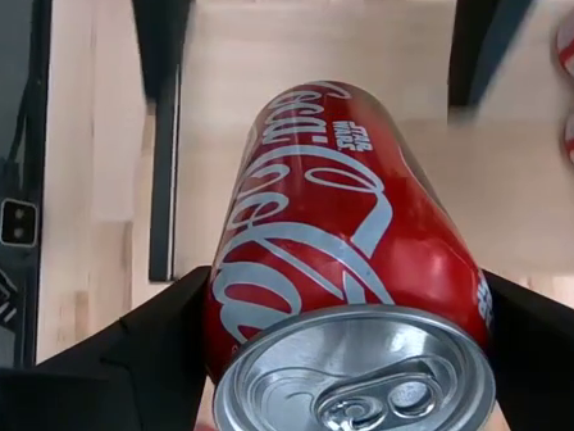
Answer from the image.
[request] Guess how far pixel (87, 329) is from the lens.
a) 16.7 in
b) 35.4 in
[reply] a) 16.7 in
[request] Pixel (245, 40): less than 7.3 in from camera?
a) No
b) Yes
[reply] a) No
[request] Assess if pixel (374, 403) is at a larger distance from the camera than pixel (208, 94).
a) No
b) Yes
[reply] a) No
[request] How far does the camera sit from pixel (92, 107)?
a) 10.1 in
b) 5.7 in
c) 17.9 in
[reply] c) 17.9 in
